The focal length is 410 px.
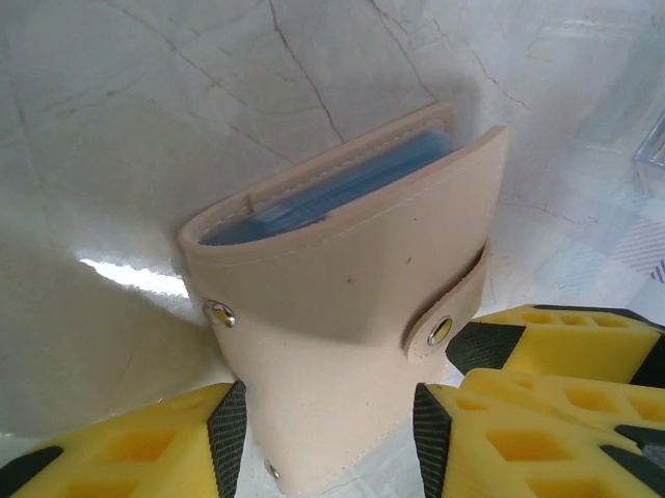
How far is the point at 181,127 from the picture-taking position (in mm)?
63

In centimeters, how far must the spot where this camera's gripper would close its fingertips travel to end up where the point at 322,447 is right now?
3.5

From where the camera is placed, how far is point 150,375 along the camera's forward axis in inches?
3.32

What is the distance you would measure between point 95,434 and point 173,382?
0.079ft

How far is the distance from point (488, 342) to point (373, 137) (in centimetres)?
9.1

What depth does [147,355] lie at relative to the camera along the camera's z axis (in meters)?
0.081

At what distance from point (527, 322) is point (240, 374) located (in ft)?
0.362

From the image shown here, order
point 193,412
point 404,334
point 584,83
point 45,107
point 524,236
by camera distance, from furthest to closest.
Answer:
1. point 524,236
2. point 584,83
3. point 404,334
4. point 193,412
5. point 45,107

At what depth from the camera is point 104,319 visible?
7.1 cm

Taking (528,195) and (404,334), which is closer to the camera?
(404,334)

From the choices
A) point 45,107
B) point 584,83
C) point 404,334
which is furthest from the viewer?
point 584,83

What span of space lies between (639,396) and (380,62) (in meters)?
0.098

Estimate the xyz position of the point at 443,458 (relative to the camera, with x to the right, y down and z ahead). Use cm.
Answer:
(2.1, 3.7, 7.2)

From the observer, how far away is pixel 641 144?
0.755 ft

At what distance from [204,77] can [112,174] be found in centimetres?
2.0

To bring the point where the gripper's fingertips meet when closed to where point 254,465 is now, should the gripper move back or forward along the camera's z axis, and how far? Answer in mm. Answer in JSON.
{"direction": "forward", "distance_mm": 38}

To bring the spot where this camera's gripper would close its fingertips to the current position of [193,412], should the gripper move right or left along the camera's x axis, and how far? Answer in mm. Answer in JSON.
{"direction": "left", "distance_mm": 25}

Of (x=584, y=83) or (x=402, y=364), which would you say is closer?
(x=402, y=364)

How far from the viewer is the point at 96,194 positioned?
0.060 meters

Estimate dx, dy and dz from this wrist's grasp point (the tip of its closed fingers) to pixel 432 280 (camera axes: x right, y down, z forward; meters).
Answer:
(0.027, -0.027, 0.012)

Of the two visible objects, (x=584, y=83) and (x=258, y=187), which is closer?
(x=258, y=187)

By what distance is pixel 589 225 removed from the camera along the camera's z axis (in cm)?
24.7

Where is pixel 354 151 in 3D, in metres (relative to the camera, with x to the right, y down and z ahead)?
(0.006, -0.021, 0.088)

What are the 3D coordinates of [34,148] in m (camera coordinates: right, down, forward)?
(-0.038, -0.013, 0.053)

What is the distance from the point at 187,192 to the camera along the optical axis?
69 millimetres

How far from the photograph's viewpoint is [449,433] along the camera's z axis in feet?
0.225

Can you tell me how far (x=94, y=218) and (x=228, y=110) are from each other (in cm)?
2.7
